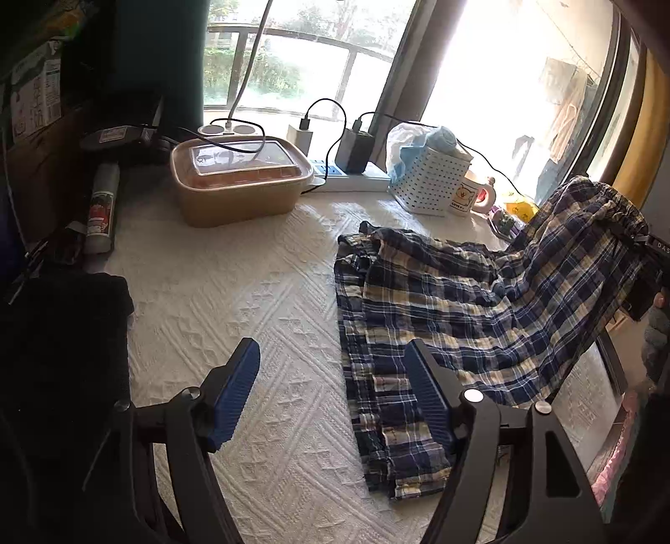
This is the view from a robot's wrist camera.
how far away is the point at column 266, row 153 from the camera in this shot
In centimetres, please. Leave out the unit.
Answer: 27.6
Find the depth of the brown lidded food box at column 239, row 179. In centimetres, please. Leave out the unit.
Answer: 23.6
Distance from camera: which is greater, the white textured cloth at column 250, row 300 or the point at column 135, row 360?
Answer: white textured cloth at column 250, row 300
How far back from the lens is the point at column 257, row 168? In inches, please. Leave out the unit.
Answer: 9.9
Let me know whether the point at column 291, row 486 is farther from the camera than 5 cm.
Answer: Yes
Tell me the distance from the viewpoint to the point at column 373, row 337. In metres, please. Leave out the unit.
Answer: 0.209
